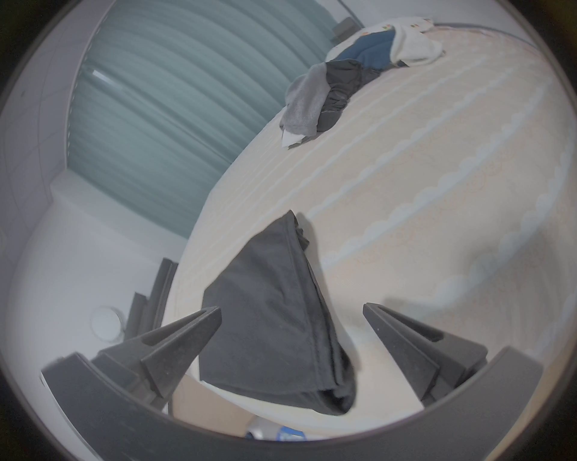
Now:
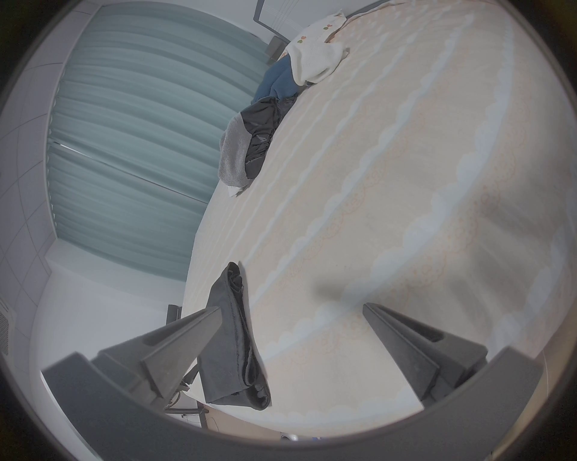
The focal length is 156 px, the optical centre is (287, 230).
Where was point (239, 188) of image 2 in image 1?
[301, 138]
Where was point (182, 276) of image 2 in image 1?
[185, 232]
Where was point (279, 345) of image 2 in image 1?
hidden
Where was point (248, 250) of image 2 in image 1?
[321, 199]
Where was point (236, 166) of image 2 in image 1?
[310, 111]
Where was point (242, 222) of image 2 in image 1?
[304, 171]
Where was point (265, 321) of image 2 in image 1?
[364, 285]
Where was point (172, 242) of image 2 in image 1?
[183, 194]
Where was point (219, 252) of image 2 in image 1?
[256, 202]
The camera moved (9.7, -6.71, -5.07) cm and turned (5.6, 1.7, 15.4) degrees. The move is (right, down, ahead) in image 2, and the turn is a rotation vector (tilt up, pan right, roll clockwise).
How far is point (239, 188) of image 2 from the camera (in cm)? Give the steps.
Same point in image 1: (301, 138)
Lens distortion: too large to triangulate
Depth ≈ 39.0 cm
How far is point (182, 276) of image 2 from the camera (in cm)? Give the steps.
Same point in image 1: (185, 232)
Lens distortion: too large to triangulate
Depth ≈ 222.0 cm
